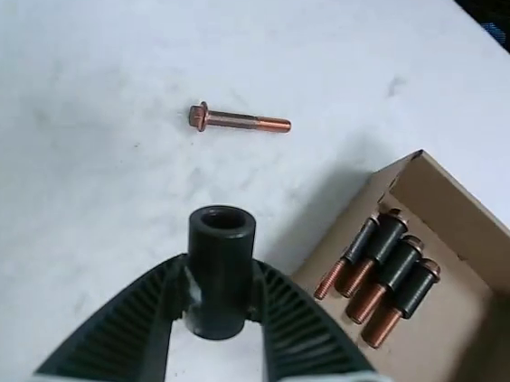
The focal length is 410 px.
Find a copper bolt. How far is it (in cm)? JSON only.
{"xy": [239, 122], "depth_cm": 27.8}
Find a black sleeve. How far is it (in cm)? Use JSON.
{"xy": [221, 235], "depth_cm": 11.4}
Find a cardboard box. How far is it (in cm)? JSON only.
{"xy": [415, 176], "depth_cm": 27.6}
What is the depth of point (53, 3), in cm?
27.2
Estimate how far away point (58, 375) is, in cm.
8.0
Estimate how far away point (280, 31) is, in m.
0.311
